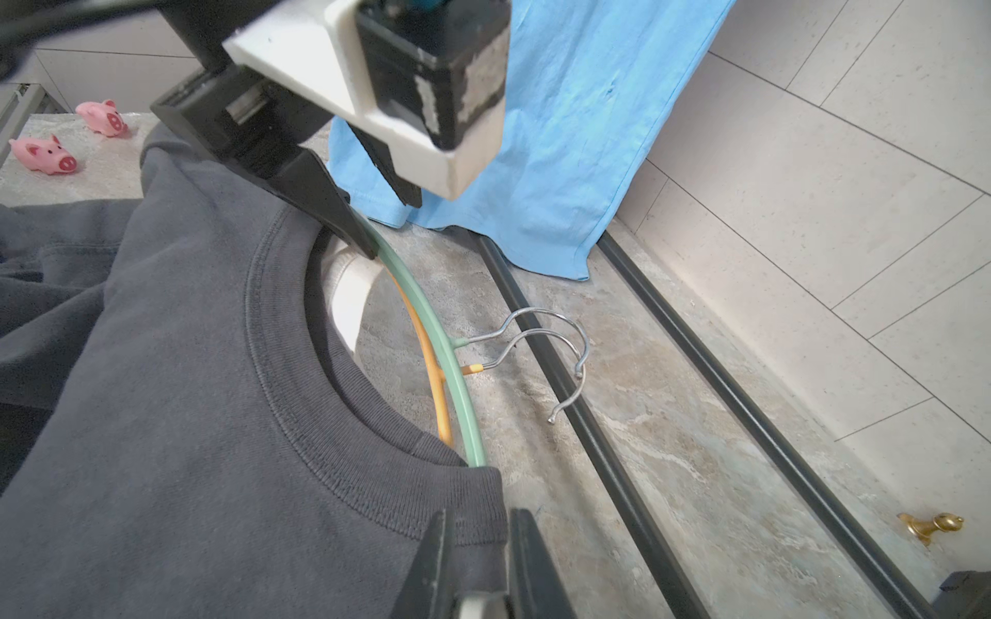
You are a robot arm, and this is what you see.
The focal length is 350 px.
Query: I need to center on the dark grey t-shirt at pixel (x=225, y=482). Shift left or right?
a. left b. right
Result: a
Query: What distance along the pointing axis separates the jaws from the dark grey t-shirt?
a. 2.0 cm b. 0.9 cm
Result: a
